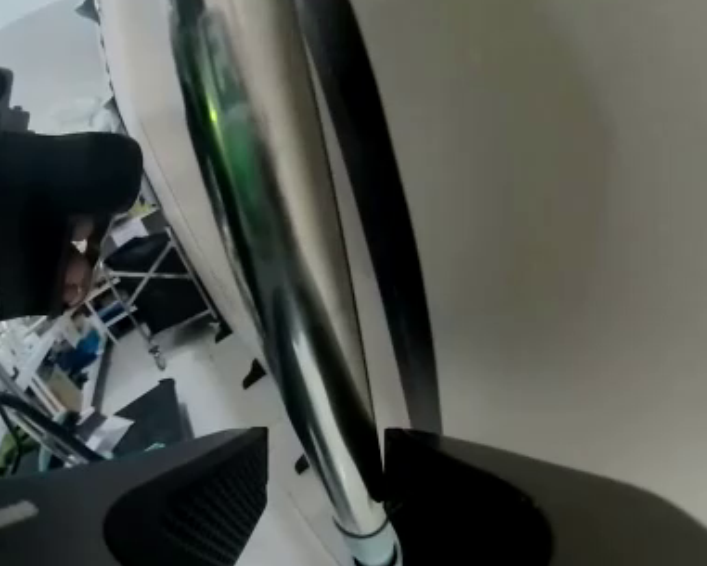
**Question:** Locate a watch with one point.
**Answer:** I can't answer that: there isn't a watch in the photo.

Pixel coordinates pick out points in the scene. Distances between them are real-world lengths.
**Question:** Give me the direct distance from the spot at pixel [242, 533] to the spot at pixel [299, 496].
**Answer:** 38.6 inches.

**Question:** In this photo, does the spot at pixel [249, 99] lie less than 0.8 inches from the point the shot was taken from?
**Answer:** No.

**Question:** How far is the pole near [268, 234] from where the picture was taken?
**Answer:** 2.2 inches.

